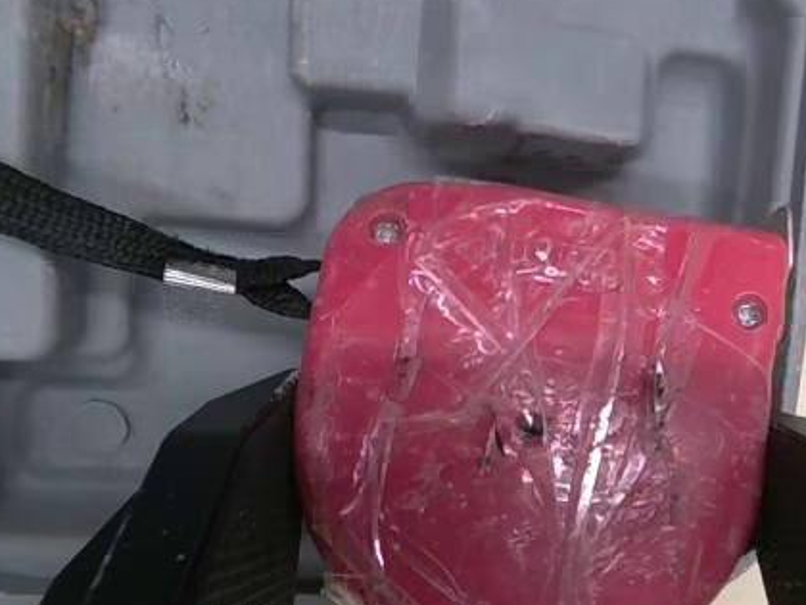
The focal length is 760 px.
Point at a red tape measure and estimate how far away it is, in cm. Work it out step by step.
Position in the image: (528, 450)
Edges: (297, 401), (761, 486)
Size in the image = sqrt((761 - 297)^2 + (486 - 401)^2) = 472 px
Real size ≈ 5.5 cm
Depth = focal length * real size / size in the image = 760 * 5.5 / 472 = 8.9 cm
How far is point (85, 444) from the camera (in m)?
0.10
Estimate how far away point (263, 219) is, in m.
0.10
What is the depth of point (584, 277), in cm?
8.8
